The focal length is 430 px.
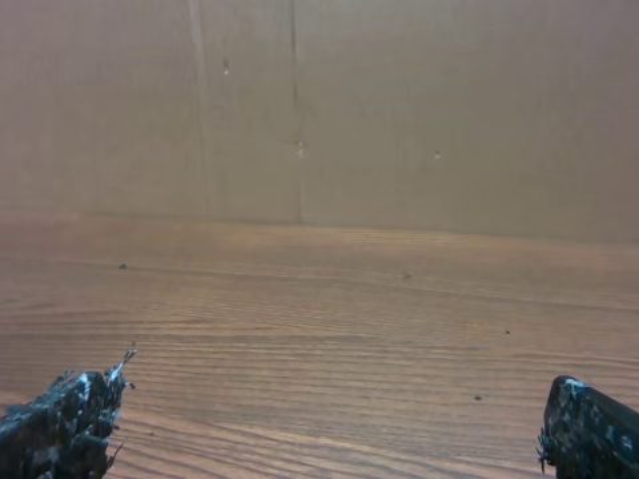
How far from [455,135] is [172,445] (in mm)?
473

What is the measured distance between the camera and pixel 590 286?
46.4 centimetres

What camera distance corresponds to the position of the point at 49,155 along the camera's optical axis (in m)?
0.719

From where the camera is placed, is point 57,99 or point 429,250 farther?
point 57,99

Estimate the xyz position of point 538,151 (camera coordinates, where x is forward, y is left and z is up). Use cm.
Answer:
(54.4, -28.3, 11.4)

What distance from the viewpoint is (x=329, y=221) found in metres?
0.650

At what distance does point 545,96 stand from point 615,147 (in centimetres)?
11.0

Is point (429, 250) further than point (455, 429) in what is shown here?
Yes

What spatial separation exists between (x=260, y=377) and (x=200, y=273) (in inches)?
8.10

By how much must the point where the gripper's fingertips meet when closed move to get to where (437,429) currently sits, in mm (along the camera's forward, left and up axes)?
(214, -82, -103)

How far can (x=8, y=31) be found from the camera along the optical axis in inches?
25.64

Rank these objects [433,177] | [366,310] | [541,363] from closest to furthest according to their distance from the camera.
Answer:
[541,363], [366,310], [433,177]

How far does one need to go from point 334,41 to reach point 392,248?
277 millimetres

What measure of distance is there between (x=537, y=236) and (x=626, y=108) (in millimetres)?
188

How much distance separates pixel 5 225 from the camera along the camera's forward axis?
0.702 metres

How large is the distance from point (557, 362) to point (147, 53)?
63.3 centimetres

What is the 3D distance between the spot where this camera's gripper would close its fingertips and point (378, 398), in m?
0.263

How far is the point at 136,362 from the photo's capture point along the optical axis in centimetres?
39.1

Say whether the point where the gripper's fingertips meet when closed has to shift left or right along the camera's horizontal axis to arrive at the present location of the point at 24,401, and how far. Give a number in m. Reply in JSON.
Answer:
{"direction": "left", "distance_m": 0.240}

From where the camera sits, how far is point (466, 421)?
0.313m

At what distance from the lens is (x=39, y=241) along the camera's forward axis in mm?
642

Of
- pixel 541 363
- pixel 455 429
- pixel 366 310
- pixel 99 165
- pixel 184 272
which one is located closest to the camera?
pixel 455 429

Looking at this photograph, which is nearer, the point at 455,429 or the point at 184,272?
the point at 455,429

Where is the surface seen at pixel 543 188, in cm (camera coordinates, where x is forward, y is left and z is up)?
(56.0, -29.8, 6.8)

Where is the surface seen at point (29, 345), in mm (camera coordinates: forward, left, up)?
(420, 275, -101)

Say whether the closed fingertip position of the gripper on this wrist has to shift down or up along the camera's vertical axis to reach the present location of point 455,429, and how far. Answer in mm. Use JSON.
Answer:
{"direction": "down", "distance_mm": 103}

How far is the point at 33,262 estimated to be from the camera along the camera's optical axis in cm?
57.9
